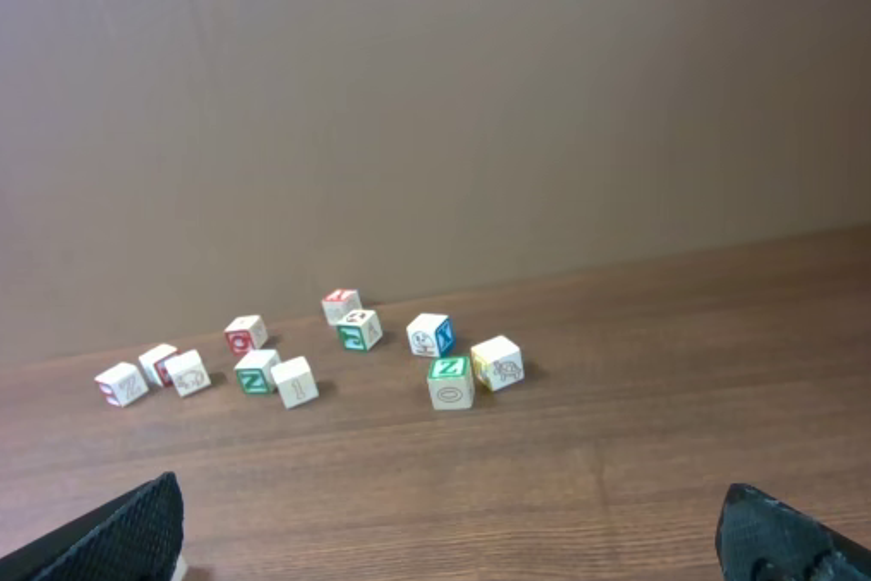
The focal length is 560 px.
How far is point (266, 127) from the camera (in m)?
0.564
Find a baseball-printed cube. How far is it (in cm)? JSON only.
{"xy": [122, 384], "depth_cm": 54.0}
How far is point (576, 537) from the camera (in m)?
0.310
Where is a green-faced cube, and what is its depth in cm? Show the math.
Location: (450, 383)
Edge pixels: (450, 359), (450, 408)
Size in pixels = 408 - 359 = 49 px
True size ≈ 3.9 cm
Depth = focal length * true size / size in pixels = 560 * 3.9 / 49 = 44.6 cm
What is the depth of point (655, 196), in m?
0.595
